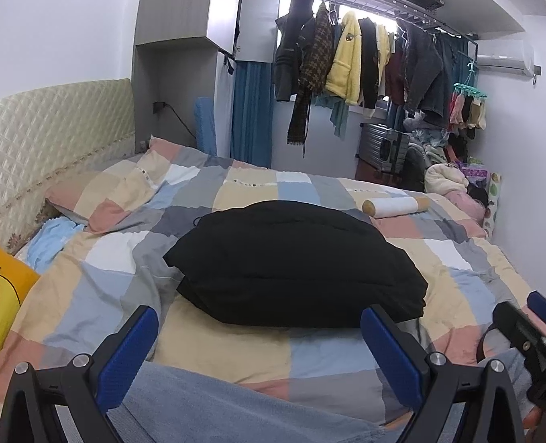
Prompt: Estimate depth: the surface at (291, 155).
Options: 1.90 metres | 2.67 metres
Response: 2.67 metres

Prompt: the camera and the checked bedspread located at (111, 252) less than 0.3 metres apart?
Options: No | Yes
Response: No

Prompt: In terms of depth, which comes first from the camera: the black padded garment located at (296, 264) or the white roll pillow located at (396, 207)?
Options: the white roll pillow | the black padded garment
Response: the black padded garment

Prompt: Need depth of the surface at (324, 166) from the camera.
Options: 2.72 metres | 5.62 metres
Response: 2.72 metres

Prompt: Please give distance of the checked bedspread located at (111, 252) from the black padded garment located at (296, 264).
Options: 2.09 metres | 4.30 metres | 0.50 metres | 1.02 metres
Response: 0.50 metres

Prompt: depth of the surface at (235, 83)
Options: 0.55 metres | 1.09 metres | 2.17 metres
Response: 2.17 metres

